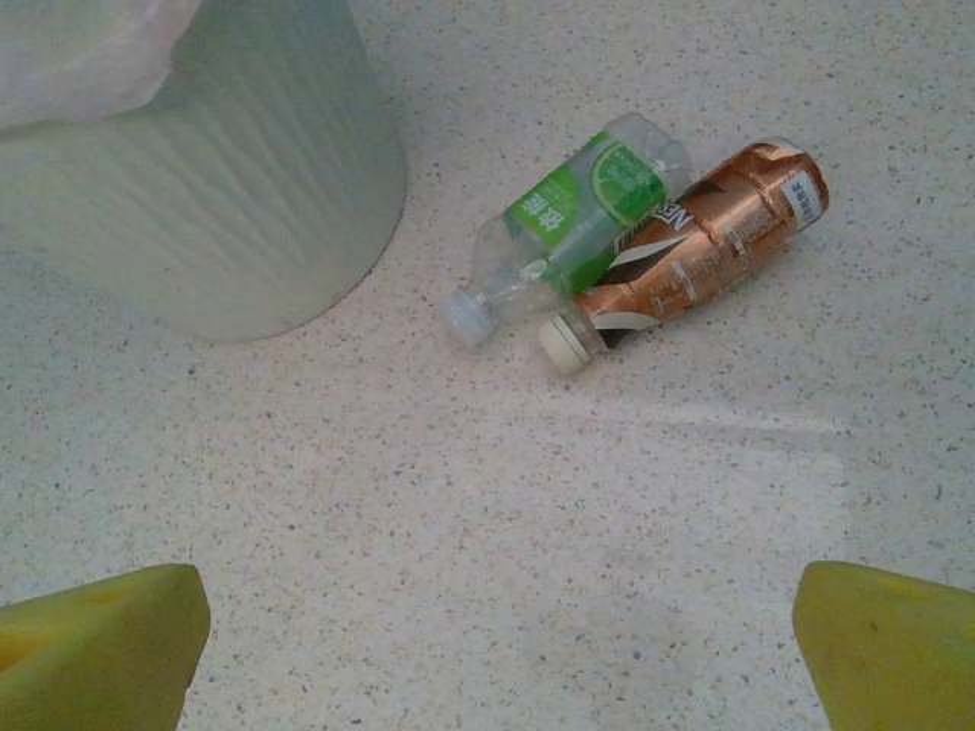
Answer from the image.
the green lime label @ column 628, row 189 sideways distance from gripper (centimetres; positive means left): -7.2
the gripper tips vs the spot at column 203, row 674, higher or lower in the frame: higher
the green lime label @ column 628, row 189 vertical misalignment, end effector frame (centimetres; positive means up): 1.8
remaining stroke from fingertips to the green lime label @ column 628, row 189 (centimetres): 26.3
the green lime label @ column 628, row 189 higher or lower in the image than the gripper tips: higher
